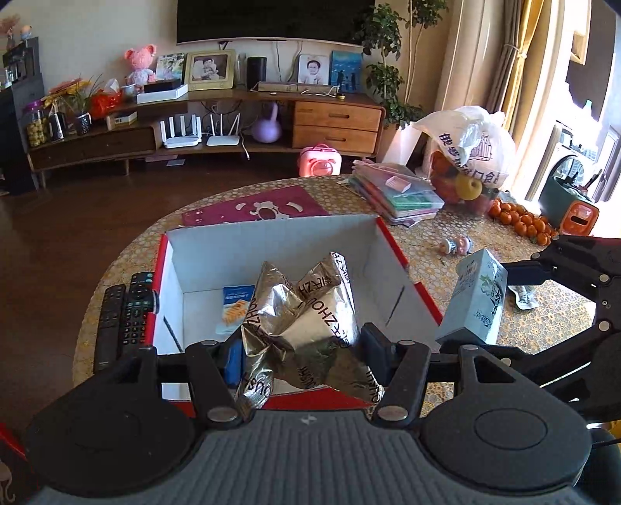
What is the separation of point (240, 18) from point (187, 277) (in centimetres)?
171.6

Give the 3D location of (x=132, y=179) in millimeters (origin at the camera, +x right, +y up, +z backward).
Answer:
(-1135, 505, -1596)

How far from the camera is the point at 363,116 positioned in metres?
1.512

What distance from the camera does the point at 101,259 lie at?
1.097 m

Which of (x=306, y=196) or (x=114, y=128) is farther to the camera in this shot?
(x=114, y=128)

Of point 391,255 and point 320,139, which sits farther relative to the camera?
point 320,139

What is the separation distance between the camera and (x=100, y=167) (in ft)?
5.723

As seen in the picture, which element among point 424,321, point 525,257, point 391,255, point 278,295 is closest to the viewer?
point 278,295

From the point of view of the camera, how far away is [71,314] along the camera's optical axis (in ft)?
2.835

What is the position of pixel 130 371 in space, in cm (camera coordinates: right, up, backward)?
(-5.6, -3.6, -7.4)

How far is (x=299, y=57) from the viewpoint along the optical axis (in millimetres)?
1510

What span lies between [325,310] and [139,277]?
36.2 centimetres

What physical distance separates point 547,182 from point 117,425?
100.6cm

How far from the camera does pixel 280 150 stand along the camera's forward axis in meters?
1.581

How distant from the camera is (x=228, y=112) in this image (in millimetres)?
1627

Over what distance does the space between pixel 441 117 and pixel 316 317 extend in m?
0.607

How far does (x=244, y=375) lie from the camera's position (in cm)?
10.6

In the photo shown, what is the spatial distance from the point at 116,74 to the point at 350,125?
1747mm

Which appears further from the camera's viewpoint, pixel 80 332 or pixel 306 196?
pixel 306 196

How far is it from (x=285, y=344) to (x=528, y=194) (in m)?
2.099

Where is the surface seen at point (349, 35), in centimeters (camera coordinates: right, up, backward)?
(24.8, 131.0, -133.0)

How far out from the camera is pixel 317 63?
154.2cm

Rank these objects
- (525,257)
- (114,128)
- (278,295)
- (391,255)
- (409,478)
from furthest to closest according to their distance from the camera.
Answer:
(114,128) → (525,257) → (391,255) → (278,295) → (409,478)
